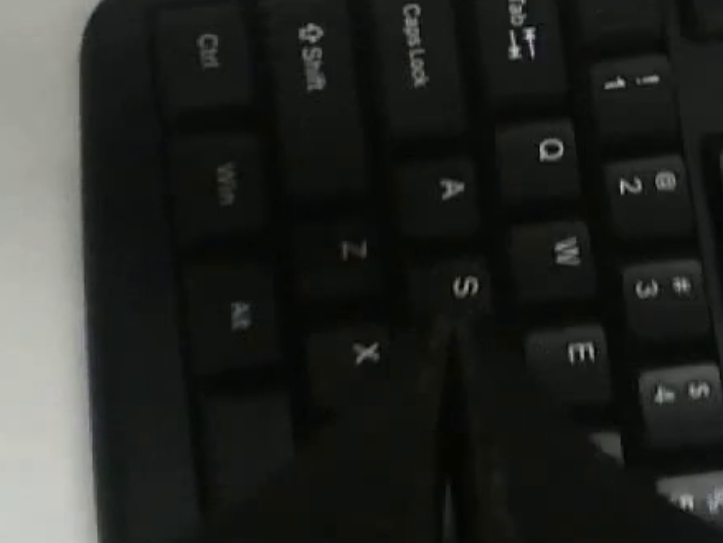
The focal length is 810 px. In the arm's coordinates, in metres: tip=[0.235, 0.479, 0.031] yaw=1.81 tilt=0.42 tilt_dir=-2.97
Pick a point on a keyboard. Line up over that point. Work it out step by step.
Keyboard: at (571, 134)
Where the gripper would land: (442, 386)
Gap right in the image ≈ 0.022 m
Gap up in the image ≈ 0.045 m
Image right, in the arm's axes = (cos(yaw), sin(yaw)) = (cos(1.81), sin(1.81)) = (-0.237, 0.972)
Image up, in the arm's axes = (-sin(yaw), cos(yaw)) = (-0.972, -0.237)
Move = gap right × image right + gap up × image up = 0.022 × (-0.237, 0.972) + 0.045 × (-0.972, -0.237) = (-0.049, 0.011) m
New position = tip + move = (0.235, 0.479) + (-0.049, 0.011) = (0.186, 0.490) m
Distance to move = √((-0.049)² + 0.011²) = 0.050 m
Already lined up (within 0.02 m)? 0.050 ≥ 0.02, so no
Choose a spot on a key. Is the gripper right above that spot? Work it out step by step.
Key: at (319, 131)
Where the gripper would land: (442, 386)
Gap right in the image ≈ -0.023 m
Gap up in the image ≈ 0.045 m
Image right, in the arm's axes = (cos(yaw), sin(yaw)) = (cos(1.81), sin(1.81)) = (-0.237, 0.972)
Image up, in the arm's axes = (-sin(yaw), cos(yaw)) = (-0.972, -0.237)
Move = gap right × image right + gap up × image up = -0.023 × (-0.237, 0.972) + 0.045 × (-0.972, -0.237) = (-0.038, -0.033) m
New position = tip + move = (0.235, 0.479) + (-0.038, -0.033) = (0.197, 0.446) m
Distance to move = √((-0.038)² + (-0.033)²) = 0.050 m
Lined up (within 0.02 m)? 0.050 ≥ 0.02, so no
